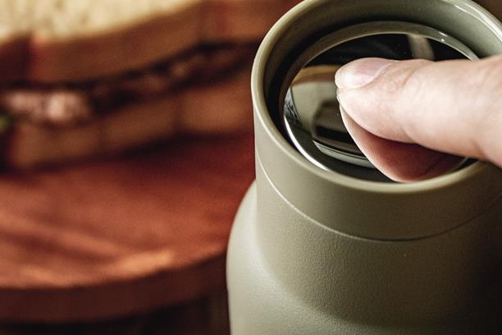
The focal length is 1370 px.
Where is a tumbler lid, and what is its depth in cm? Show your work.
Position in the image: (321, 90)
Edges: (294, 146), (426, 26)
Span in the image = √((426 − 294)² + (146 − 26)²) = 178 px
Actual span ≈ 4.0 cm
Depth = focal length × actual span ÷ span in the image = 1370 × 4.0 ÷ 178 = 30.8 cm
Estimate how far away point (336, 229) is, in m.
0.28
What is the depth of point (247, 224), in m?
0.32
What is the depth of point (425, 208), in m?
0.27
